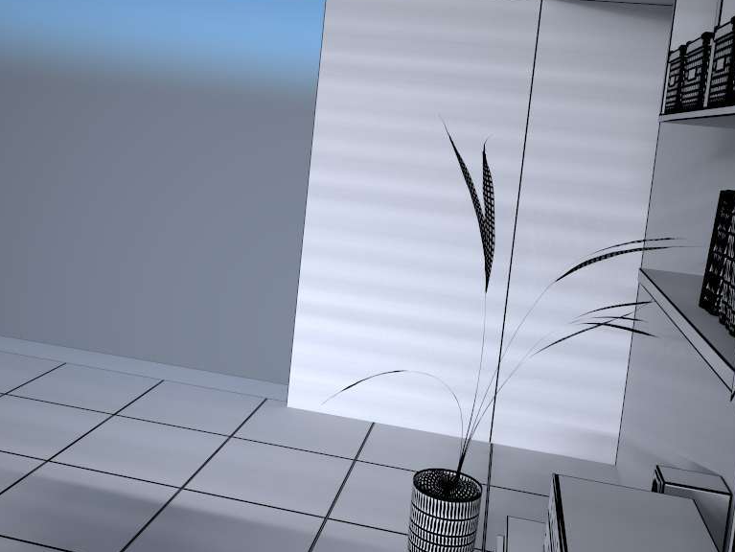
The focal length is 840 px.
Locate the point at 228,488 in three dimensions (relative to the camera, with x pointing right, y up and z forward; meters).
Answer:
(-0.57, -0.86, 3.55)

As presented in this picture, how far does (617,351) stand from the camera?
4223 millimetres

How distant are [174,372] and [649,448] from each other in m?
2.64

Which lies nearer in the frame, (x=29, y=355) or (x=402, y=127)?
(x=402, y=127)

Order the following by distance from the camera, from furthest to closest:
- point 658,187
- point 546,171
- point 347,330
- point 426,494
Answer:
point 347,330
point 546,171
point 658,187
point 426,494

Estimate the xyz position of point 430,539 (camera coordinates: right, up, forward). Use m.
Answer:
(0.19, -0.80, 2.70)

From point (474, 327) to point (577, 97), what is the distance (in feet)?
4.06

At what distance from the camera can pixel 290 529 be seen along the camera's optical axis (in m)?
3.28

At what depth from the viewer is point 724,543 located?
2.34 metres

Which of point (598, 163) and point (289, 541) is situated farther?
point (598, 163)

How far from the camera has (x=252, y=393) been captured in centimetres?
472

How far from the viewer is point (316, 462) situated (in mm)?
3910

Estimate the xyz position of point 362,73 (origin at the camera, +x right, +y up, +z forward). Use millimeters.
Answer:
(-22, 1026, 4209)

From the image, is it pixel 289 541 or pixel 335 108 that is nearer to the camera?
pixel 289 541

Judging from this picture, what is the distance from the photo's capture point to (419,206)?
4.27 meters

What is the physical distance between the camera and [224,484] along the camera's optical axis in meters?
3.58

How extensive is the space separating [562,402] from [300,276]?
145cm

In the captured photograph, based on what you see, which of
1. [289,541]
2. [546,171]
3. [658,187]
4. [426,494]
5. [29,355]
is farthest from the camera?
[29,355]

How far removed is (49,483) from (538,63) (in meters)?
2.87

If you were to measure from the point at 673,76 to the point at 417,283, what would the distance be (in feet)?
7.65

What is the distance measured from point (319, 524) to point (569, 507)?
154cm

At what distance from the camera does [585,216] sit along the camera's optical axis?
13.6ft

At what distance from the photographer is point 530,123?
4112 millimetres
